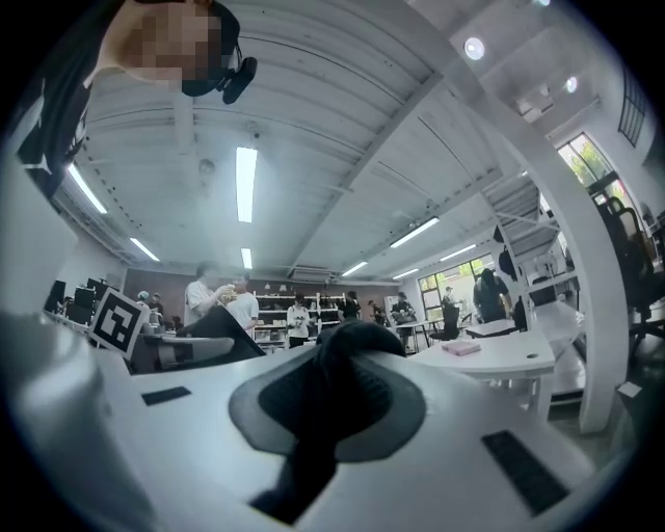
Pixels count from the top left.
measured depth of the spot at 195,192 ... 1833 millimetres
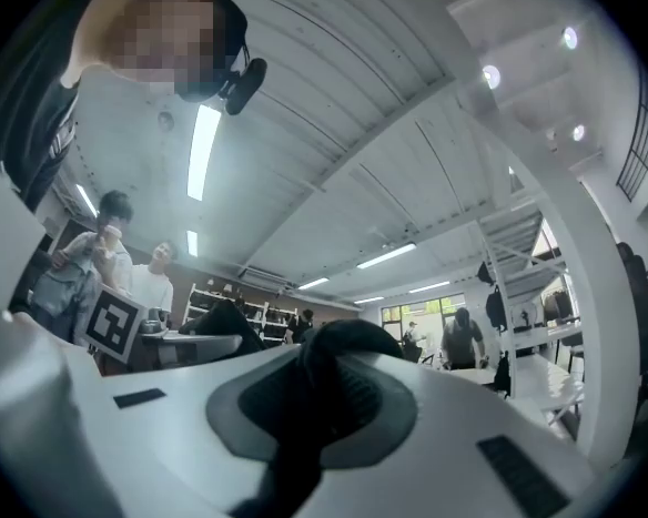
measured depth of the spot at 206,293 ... 3628 millimetres
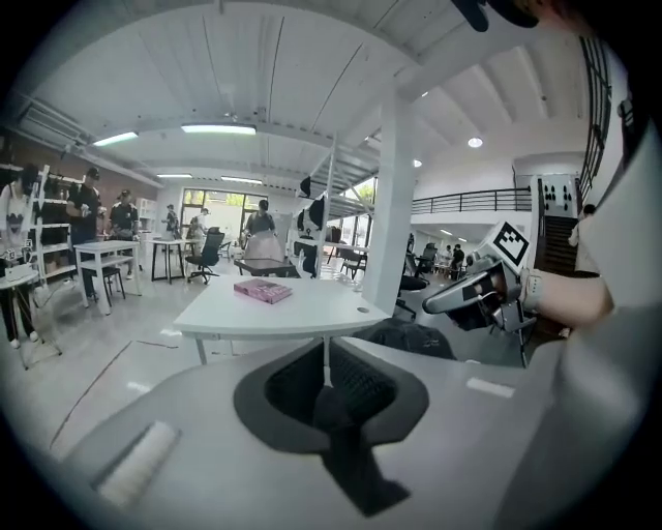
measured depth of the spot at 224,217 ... 4703 millimetres
